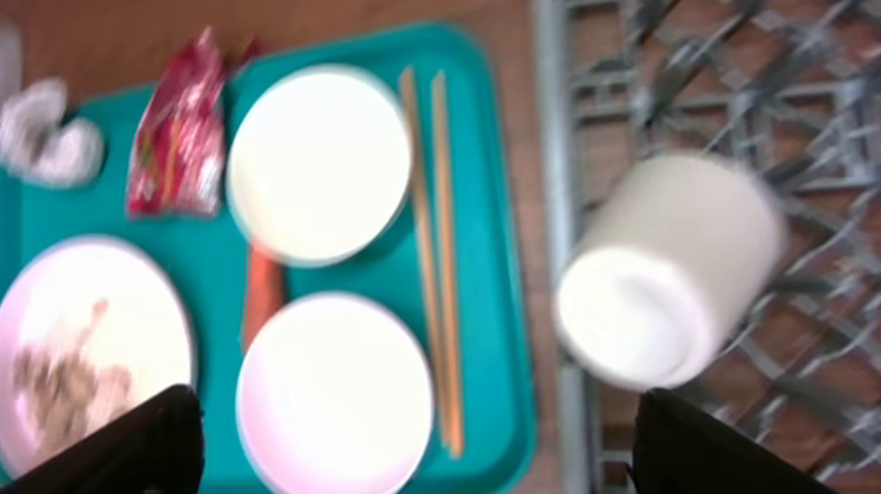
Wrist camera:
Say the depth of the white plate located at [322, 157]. I'd estimate 35.6cm.
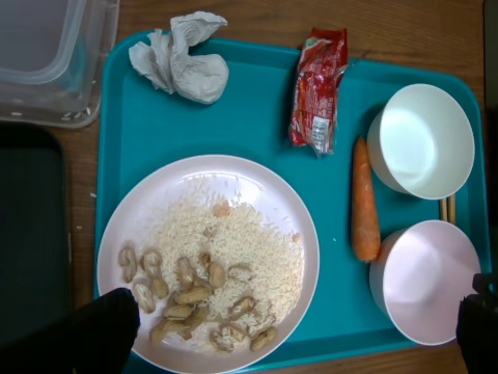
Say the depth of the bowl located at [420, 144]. I'd estimate 38.2cm.
